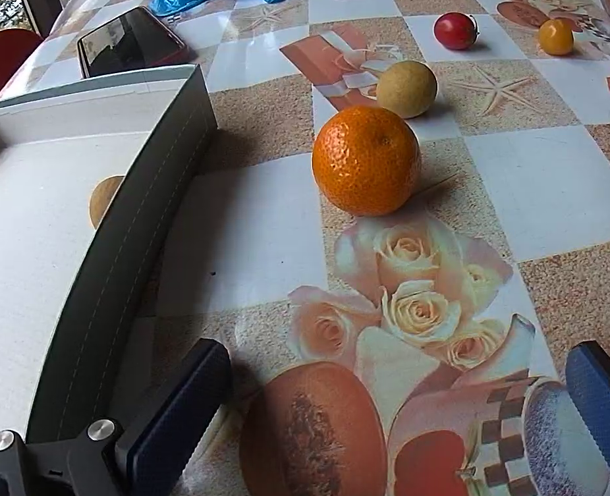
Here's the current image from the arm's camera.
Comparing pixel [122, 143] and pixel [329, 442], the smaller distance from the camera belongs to pixel [329, 442].
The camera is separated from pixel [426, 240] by 13.5 cm.
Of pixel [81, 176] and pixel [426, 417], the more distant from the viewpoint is pixel [81, 176].
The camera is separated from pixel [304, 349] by 12.1 cm.
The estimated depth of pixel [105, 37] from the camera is 29.2 cm.
